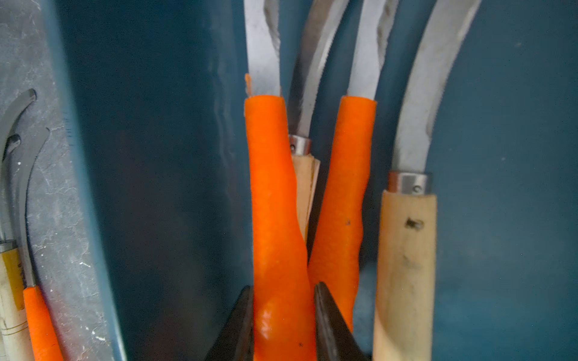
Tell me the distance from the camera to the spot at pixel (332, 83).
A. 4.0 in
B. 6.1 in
A

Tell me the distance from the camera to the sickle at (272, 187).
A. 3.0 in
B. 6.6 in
A

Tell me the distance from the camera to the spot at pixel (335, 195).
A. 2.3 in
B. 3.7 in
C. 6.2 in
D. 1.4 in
B

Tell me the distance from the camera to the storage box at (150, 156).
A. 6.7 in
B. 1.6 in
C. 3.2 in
C

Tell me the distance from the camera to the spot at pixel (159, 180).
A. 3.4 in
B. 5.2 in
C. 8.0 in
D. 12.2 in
A

